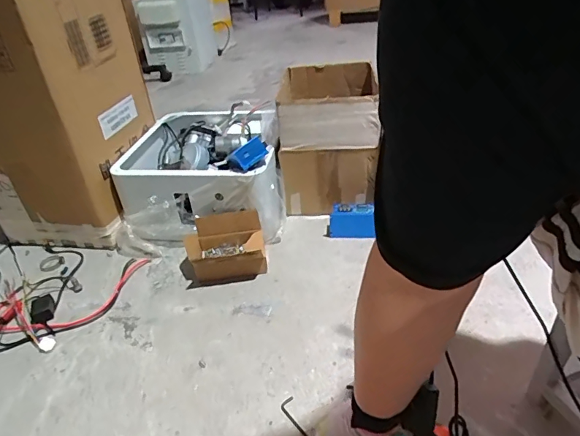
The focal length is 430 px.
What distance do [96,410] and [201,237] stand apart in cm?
43.1

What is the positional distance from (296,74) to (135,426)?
909mm

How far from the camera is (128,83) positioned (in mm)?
1108

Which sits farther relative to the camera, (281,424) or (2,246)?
(2,246)

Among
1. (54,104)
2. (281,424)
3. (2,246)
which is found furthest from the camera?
(2,246)

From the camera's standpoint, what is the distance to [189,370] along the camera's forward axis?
79.4 cm

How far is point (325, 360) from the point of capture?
2.585ft

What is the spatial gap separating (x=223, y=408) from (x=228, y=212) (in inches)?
17.60

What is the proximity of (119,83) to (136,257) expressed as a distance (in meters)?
0.43

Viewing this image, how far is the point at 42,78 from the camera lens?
0.84 metres

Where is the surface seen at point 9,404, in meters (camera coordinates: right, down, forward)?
(-0.487, 0.324, 0.747)

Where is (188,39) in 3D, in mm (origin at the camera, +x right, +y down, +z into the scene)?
(-488, -852, 2061)

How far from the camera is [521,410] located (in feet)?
2.22

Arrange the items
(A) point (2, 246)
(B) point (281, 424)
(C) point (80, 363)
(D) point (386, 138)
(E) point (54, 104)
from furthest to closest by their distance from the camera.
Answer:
(A) point (2, 246), (E) point (54, 104), (C) point (80, 363), (B) point (281, 424), (D) point (386, 138)

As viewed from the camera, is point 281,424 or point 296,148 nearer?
point 281,424

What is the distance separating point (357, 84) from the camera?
1243 mm

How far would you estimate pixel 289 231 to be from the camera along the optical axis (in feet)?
3.62

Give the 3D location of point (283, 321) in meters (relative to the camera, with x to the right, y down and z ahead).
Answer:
(-0.014, 0.208, 0.868)

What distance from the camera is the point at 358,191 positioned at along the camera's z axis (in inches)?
43.60

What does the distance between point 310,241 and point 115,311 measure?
46.8cm

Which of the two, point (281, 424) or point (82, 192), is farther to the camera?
point (82, 192)

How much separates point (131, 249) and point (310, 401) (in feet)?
1.92

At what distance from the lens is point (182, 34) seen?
2.05 meters
